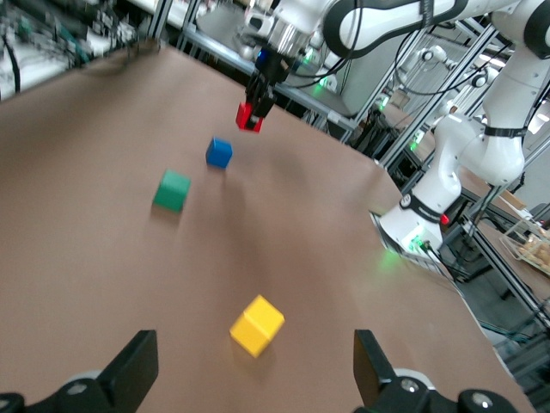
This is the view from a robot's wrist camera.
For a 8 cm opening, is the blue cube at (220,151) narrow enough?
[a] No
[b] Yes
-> [b]
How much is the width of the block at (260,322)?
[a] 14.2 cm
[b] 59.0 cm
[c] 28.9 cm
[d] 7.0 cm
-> [d]
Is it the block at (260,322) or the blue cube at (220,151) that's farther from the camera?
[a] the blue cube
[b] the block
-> [a]
